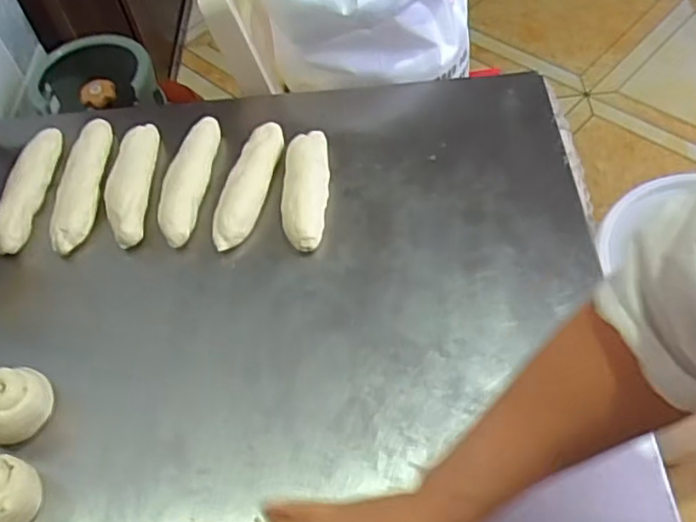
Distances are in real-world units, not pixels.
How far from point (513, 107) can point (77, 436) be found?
0.546 metres

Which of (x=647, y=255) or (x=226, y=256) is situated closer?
(x=647, y=255)

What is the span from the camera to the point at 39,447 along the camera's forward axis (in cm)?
58.2

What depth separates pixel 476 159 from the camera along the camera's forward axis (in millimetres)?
694

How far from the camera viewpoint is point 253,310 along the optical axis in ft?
1.991

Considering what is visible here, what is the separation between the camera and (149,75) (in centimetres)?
107.0

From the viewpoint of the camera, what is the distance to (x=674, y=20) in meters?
1.903

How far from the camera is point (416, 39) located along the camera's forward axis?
811 millimetres

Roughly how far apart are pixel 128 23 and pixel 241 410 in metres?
1.526

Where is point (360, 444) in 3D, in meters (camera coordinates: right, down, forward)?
(0.010, 0.148, 0.539)

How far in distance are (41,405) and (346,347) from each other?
257 mm

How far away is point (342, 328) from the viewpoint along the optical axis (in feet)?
1.945

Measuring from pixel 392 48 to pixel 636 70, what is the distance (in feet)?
4.180

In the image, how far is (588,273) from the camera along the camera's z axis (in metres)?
0.587

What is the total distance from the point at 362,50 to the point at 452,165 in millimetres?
203

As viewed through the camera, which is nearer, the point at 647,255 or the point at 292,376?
the point at 647,255

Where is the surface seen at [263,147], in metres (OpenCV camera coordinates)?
(-0.088, -0.118, 0.694)

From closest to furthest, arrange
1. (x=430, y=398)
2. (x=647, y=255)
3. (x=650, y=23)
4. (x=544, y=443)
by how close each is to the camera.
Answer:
(x=647, y=255) → (x=544, y=443) → (x=430, y=398) → (x=650, y=23)

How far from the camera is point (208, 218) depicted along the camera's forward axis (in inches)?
26.70

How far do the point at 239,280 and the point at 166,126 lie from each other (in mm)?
236

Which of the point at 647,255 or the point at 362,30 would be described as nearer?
the point at 647,255

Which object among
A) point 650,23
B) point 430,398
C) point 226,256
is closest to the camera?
point 430,398

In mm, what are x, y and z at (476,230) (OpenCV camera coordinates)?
(123, -29, 638)
